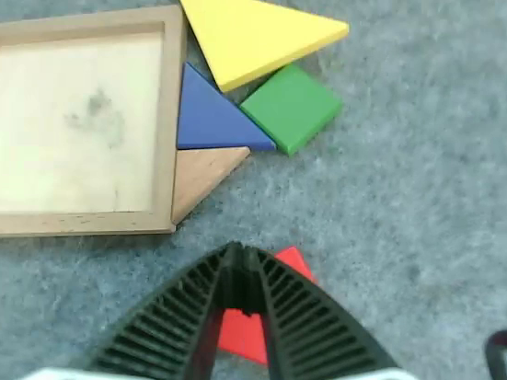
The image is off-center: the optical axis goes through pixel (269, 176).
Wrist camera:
in camera coordinates (x right, y down, z forward), what is the position of the green square? use inches.
(0.4, -1.3, 7.6)

